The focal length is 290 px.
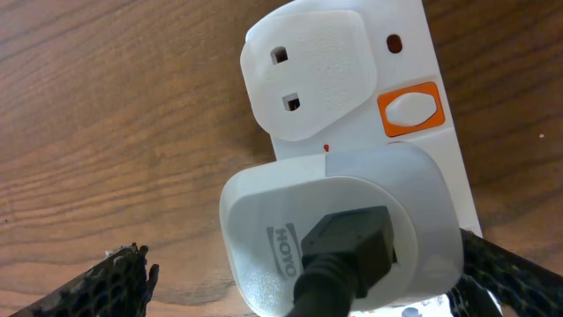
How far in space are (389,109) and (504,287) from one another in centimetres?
5.8

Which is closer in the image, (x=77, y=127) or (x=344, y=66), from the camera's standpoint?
(x=344, y=66)

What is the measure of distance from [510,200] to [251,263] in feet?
0.339

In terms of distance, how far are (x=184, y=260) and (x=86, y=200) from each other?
82 mm

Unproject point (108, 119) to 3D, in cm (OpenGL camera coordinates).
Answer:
(-10.6, 2.4, -17.4)

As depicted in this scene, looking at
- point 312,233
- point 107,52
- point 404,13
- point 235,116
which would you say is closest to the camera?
point 312,233

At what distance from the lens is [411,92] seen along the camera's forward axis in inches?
3.83

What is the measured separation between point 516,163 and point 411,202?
7.2 centimetres

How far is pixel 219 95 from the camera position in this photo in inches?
5.83

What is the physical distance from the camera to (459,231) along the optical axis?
72mm

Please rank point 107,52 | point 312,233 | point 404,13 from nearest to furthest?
point 312,233
point 404,13
point 107,52

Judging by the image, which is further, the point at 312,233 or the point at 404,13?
the point at 404,13

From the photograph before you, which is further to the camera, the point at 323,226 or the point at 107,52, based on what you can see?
the point at 107,52

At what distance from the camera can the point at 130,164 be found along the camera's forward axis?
171mm

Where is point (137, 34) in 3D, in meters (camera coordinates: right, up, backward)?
(-0.082, 0.070, -0.161)

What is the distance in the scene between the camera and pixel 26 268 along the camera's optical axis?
21.3cm

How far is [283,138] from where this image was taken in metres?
0.109

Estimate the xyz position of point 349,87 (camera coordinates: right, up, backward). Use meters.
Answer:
(0.023, 0.024, -0.098)

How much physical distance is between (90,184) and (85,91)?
6.0 cm

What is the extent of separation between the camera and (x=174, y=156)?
161mm

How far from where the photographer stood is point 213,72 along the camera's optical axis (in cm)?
14.8

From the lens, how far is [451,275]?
2.84 inches

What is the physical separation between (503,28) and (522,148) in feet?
0.151
